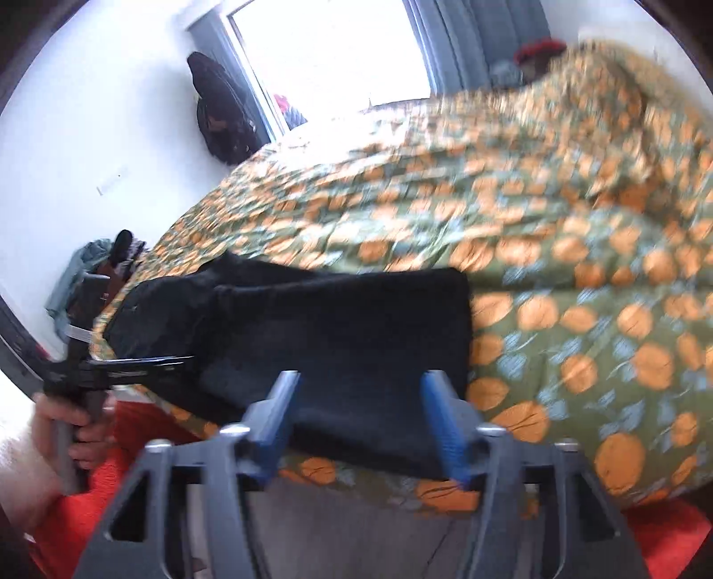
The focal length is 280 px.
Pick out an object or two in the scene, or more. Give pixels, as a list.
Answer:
- bright window [330, 49]
- red rug [669, 530]

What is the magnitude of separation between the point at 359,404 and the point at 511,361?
0.12m

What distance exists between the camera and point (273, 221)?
54.4 centimetres

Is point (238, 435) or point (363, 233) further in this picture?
point (363, 233)

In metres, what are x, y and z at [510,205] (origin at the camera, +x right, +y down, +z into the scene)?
(0.215, -0.140, 0.330)

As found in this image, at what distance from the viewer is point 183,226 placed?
82.7 centimetres

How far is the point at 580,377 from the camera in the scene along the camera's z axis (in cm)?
14.7

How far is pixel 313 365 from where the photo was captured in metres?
0.20

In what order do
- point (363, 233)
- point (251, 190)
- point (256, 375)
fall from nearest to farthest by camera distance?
point (256, 375), point (363, 233), point (251, 190)

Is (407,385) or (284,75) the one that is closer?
(407,385)

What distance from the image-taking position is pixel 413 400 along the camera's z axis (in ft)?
0.55

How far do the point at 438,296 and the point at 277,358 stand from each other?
0.474 feet

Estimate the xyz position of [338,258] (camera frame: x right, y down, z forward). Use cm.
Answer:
(-2.8, -5.8, 35.7)

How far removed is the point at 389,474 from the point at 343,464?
0.116 feet

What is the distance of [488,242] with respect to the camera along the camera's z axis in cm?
28.3

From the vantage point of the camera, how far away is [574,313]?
0.616 feet

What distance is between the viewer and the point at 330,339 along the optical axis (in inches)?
8.59

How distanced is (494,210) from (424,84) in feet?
7.21
